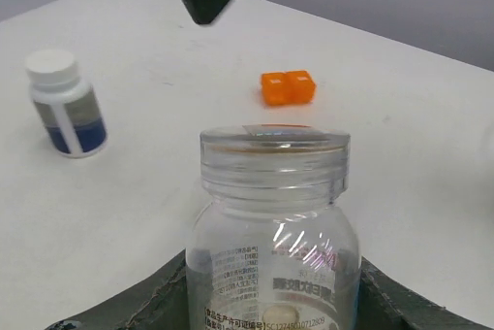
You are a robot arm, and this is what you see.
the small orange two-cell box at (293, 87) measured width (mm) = 36
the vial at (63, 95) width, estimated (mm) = 50
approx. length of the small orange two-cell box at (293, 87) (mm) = 62
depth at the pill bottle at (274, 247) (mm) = 94
